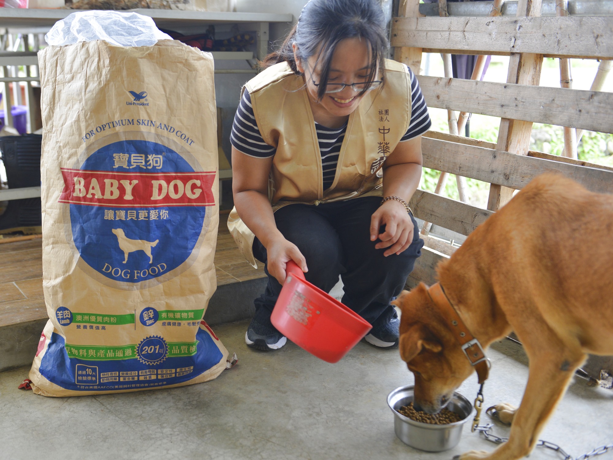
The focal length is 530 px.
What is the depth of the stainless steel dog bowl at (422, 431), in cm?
150.5
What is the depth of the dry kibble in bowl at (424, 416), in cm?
156.2
